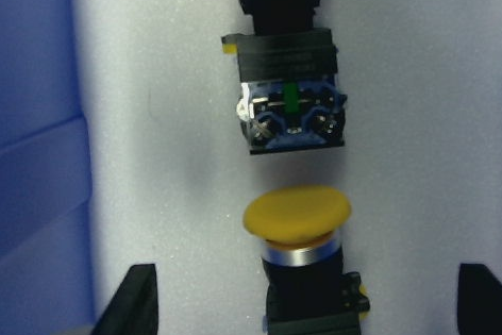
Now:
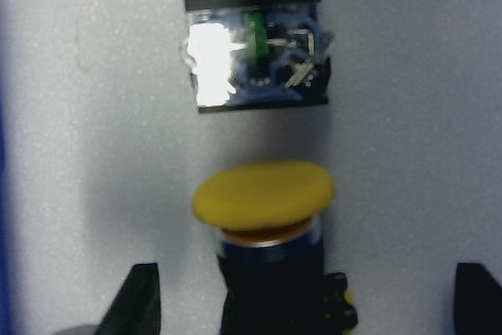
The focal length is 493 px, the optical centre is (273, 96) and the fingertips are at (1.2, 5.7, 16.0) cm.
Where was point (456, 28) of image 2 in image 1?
[440, 80]
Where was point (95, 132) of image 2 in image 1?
[163, 166]
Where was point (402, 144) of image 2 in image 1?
[401, 170]
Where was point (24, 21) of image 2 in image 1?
[109, 82]
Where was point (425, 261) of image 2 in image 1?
[422, 261]
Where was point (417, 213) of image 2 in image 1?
[414, 223]
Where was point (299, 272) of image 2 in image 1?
[324, 272]
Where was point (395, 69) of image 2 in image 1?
[393, 112]
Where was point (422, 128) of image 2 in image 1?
[416, 157]
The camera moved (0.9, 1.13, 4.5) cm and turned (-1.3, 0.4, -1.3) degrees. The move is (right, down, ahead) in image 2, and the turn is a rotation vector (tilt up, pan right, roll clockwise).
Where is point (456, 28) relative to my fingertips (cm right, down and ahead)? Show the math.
In image 1: (440, 80)
Lens distortion: small
Without the rotation = (440, 80) rotated by (1.3, -0.4, 1.3) degrees = (437, 73)
Parallax in y = 73 - 28 = 45 px
Pixels from centre = 73 - 96 = -23 px
Depth = (focal length * move down - pixels from centre * move ahead) / parallax = (493 * 1.13 - (-23) * 4.5) / 45 = (557.09 - (-103.5)) / 45 = 660.59 / 45 = 14.7 cm
Right of the camera = (x - centre x) * depth / focal length = (456 - 273) * 14.7 / 493 = 5.5 cm
Down from the camera = (y - centre y) * depth / focal length = (28 - 96) * 14.7 / 493 = -2.0 cm
Offset = (right, down, depth) - fingertips = (5.5, -2.0, 14.7) - (1.2, 5.7, 16.0) = (4.3, -7.7, -1.3) cm
Between the fingers? no
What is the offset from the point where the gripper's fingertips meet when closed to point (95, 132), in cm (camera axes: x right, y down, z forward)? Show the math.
In image 1: (163, 166)
Lens distortion: small
Without the rotation = (163, 166) rotated by (1.3, -0.4, 1.3) degrees = (158, 152)
Parallax in x = 158 - 95 = 63 px
Pixels from centre = 158 - 273 = -115 px
Depth = (focal length * move right - pixels from centre * move ahead) / parallax = (493 * 0.9 - (-115) * 4.5) / 63 = (443.7 - (-517.5)) / 63 = 961.2 / 63 = 15.3 cm
Right of the camera = (x - centre x) * depth / focal length = (95 - 273) * 15.3 / 493 = -5.5 cm
Down from the camera = (y - centre y) * depth / focal length = (132 - 96) * 15.3 / 493 = 1.1 cm
Offset = (right, down, depth) - fingertips = (-5.5, 1.1, 15.3) - (1.2, 5.7, 16.0) = (-6.7, -4.6, -0.7) cm
Between the fingers? no
